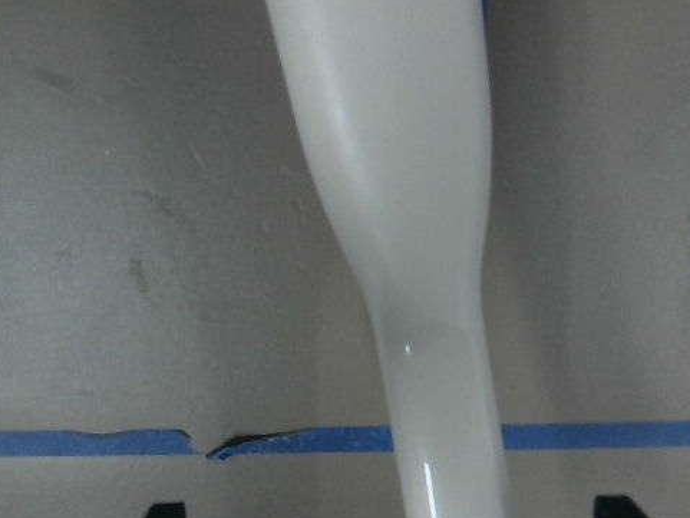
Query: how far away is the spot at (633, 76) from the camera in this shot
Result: 173 mm
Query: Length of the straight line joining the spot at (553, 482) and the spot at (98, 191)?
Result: 170 mm
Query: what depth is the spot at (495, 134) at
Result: 178 mm
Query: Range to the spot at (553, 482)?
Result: 219 mm
